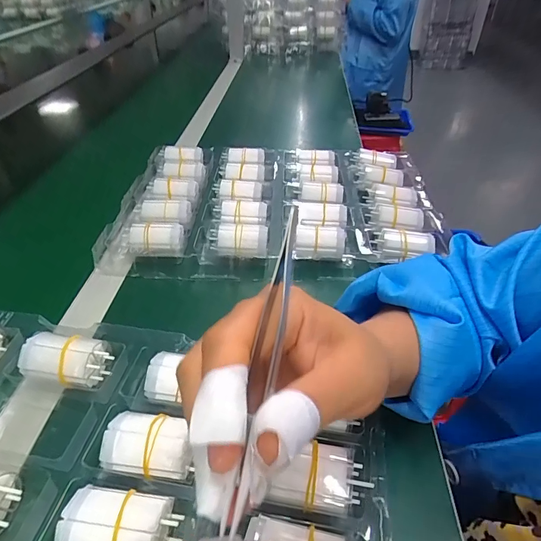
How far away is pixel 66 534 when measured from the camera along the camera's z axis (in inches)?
8.49

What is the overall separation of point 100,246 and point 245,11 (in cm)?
112.9

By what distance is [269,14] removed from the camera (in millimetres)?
1326

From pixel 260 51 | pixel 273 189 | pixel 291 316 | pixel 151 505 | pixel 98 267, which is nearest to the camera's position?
pixel 291 316

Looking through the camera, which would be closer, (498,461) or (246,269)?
(498,461)

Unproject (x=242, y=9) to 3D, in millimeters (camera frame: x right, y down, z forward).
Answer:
(-89, -821, 1234)

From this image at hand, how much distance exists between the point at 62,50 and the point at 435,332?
260.8 cm

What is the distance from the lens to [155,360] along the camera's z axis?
0.30m

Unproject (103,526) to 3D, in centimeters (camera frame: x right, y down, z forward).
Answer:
(-9.2, 14.1, 21.6)

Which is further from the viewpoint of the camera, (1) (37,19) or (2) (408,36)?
(1) (37,19)

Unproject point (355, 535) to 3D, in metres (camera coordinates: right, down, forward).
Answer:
(0.049, 0.154, 0.228)

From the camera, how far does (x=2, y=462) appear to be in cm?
25.7

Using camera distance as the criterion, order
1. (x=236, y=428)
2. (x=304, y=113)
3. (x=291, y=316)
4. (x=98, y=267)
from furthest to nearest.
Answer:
(x=304, y=113) → (x=98, y=267) → (x=291, y=316) → (x=236, y=428)

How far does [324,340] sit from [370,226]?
33.2cm

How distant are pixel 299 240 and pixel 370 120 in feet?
3.98

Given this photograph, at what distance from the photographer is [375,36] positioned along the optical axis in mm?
1799

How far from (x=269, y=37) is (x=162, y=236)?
3.871ft

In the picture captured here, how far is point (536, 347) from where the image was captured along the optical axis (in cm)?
25.5

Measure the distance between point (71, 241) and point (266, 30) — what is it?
3.100 feet

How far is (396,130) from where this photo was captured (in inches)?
58.36

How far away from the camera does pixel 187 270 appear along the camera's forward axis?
0.44 metres

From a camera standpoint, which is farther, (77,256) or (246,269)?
(77,256)

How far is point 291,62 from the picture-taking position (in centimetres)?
127.7
